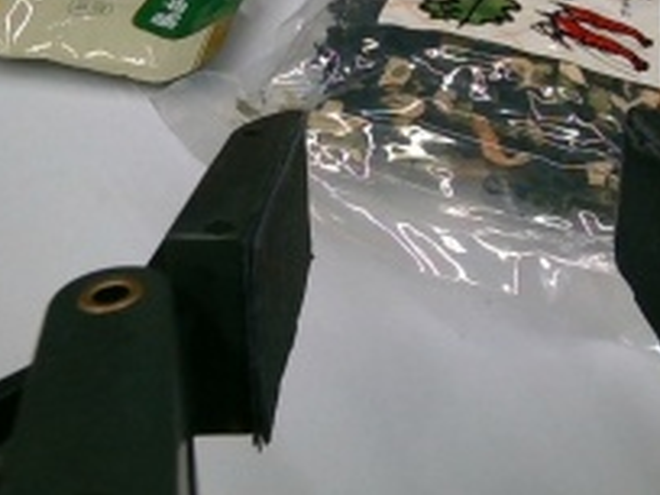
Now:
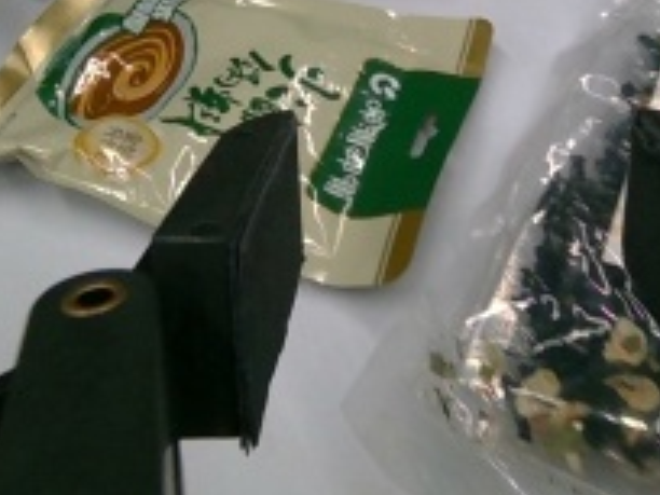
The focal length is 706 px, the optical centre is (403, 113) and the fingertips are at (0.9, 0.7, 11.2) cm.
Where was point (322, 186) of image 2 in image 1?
[149, 19]
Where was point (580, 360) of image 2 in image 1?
[362, 92]
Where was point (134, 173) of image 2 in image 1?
out of view
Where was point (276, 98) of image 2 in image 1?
out of view
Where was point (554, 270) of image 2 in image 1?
[341, 39]
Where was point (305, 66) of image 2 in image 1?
out of view
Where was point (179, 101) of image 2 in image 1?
out of view
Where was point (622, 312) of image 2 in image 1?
[393, 53]
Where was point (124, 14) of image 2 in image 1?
out of view
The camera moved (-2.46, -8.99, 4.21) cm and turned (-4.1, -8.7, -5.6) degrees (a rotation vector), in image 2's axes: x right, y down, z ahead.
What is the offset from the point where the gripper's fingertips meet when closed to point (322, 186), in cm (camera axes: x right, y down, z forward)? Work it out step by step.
Same point in image 1: (149, 19)
Lens distortion: small
Without the rotation = (149, 19) rotated by (4.1, 8.7, 5.6) degrees = (274, -47)
Disparity in y = -47 - 186 = -233 px
Pixels from centre = -47 - 113 = -160 px
Depth = (focal length · move down - pixels from centre · move ahead) / disparity = (706 · (-8.99) - (-160) · 4.21) / (-233) = (-6346.94 - (-673.6)) / (-233) = -5673.34 / (-233) = 24.3 cm
Right of the camera = (x - centre x) · depth / focal length = (322 - 403) · 24.3 / 706 = -2.8 cm
Down from the camera = (y - centre y) · depth / focal length = (186 - 113) · 24.3 / 706 = 2.5 cm
From the fingertips = (right, down, depth) - fingertips = (-2.8, 2.5, 24.3) - (0.9, 0.7, 11.2) = (-3.7, 1.8, 13.1) cm
If I closed now, would that point be between the fingertips? no
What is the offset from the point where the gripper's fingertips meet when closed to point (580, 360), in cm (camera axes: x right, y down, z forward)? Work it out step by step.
Same point in image 1: (362, 92)
Lens distortion: small
Without the rotation = (362, 92) rotated by (4.1, 8.7, 5.6) degrees = (474, 42)
Disparity in y = 42 - 360 = -318 px
Pixels from centre = 42 - 113 = -71 px
Depth = (focal length · move down - pixels from centre · move ahead) / disparity = (706 · (-8.99) - (-71) · 4.21) / (-318) = (-6346.94 - (-298.91)) / (-318) = -6048.03 / (-318) = 19.0 cm
Right of the camera = (x - centre x) · depth / focal length = (580 - 403) · 19.0 / 706 = 4.8 cm
Down from the camera = (y - centre y) · depth / focal length = (360 - 113) · 19.0 / 706 = 6.6 cm
From the fingertips = (right, down, depth) - fingertips = (4.8, 6.6, 19.0) - (0.9, 0.7, 11.2) = (3.9, 5.9, 7.8) cm
If I closed now, would that point be between the fingertips? no
